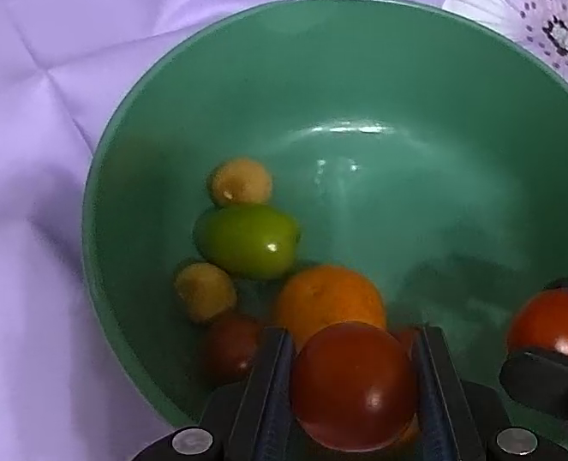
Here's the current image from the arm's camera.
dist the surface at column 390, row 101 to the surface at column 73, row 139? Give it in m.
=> 0.164m or so.
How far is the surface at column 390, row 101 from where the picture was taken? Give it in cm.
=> Its depth is about 25.4cm.
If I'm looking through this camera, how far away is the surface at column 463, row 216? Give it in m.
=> The depth is 0.250m.
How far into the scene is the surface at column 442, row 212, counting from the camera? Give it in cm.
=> Its depth is about 25.1cm.
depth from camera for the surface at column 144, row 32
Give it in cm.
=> Roughly 29.0cm.
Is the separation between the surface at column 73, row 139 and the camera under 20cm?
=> nope
